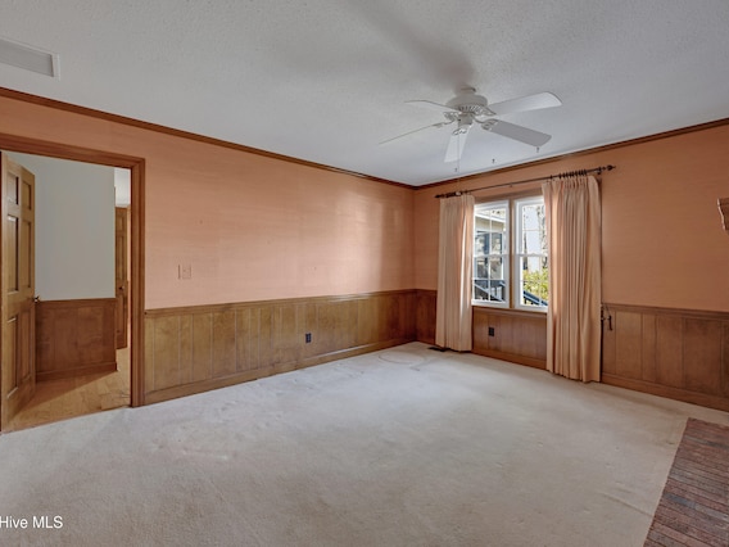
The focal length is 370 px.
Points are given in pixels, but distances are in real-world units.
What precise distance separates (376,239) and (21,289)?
4053mm

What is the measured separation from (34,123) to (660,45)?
425 centimetres

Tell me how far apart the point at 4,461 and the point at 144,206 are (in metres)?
2.09

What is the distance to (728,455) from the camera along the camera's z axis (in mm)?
2517

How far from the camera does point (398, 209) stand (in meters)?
5.85

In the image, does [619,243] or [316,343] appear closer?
[619,243]

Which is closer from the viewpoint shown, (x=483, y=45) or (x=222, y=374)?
(x=483, y=45)

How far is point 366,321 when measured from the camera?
5.36 metres

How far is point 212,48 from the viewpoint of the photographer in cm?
215

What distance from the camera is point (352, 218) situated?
517 cm

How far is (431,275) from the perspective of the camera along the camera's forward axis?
5.87 meters

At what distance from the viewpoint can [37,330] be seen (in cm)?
401

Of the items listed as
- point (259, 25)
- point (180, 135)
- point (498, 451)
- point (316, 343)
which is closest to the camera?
point (259, 25)

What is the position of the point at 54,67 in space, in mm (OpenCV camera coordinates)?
(-1999, -1328, 2349)

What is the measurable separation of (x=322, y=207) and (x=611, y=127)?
10.3ft

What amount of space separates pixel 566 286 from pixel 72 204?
5671 mm

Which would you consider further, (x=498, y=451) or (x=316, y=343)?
(x=316, y=343)

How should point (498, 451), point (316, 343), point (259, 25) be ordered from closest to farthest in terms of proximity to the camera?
point (259, 25)
point (498, 451)
point (316, 343)

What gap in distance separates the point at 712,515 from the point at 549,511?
811mm

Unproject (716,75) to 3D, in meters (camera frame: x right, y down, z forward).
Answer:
(2.32, -1.31, 2.48)

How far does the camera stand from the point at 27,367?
352 cm

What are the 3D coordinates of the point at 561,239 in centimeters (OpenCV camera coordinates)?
(223, -39, 423)

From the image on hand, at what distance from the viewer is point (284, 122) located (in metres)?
3.29
